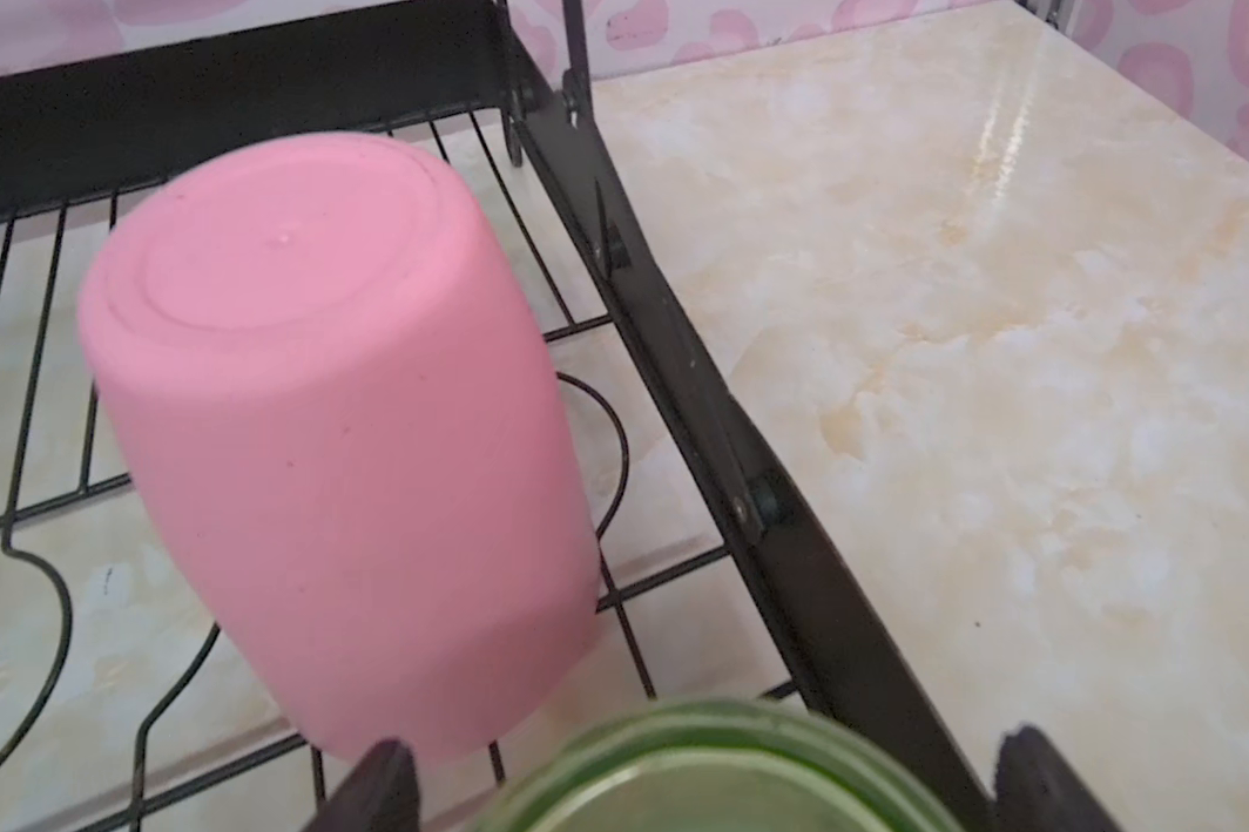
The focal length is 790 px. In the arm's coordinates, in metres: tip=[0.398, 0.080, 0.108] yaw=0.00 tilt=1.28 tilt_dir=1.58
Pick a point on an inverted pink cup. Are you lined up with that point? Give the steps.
Inverted pink cup: pixel (328, 460)
Going straight down, the gripper lands at: (685, 790)
Error right in the image ~ -0.050 m
Error up in the image ~ 0.037 m
Image right, in the arm's axes = (cos(yaw), sin(yaw)) = (cos(0.00), sin(0.00)) = (1.000, 0.000)
Image up, in the arm's axes = (-sin(yaw), cos(yaw)) = (0.000, 1.000)
Move = error right * image right + error up * image up = -0.050 * (1.000, 0.000) + 0.037 * (0.000, 1.000) = (-0.050, 0.037) m
Goal = tip + move = (0.398, 0.080) + (-0.050, 0.037) = (0.348, 0.117) m
Distance to move = sqrt((-0.050)**2 + 0.037**2) = 0.062 m
Lined up (within 0.02 m)? 0.062 >= 0.02, so no
